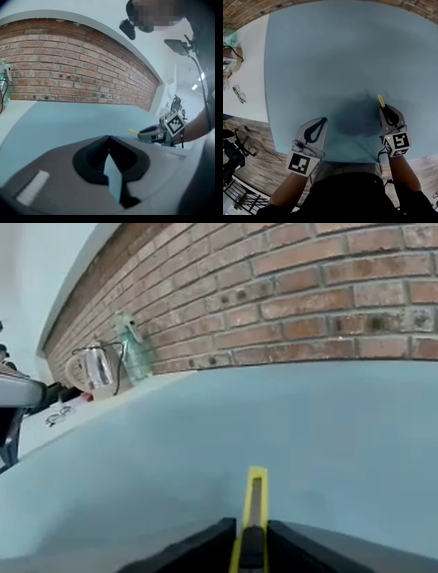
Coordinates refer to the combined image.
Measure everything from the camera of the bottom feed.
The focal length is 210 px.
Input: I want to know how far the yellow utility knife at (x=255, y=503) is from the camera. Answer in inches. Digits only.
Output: 4.4
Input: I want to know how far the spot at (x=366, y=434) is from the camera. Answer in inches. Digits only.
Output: 7.0
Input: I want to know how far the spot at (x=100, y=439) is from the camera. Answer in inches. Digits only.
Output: 14.4
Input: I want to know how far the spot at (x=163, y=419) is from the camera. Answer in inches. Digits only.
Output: 14.9
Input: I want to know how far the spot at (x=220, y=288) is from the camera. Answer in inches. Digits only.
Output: 23.4
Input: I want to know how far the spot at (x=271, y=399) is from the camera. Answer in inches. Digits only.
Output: 13.1
